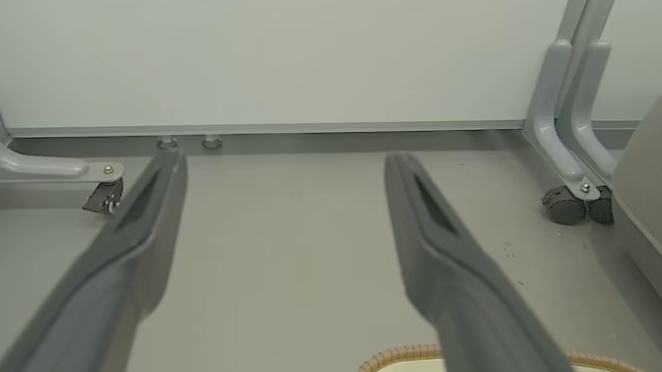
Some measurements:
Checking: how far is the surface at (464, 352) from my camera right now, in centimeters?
around 8 cm
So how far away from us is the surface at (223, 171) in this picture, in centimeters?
around 94 cm
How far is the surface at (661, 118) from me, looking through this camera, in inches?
around 27 in
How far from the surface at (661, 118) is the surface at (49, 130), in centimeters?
around 96 cm
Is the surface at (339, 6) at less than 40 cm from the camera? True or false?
false
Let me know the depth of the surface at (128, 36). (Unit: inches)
around 31 in
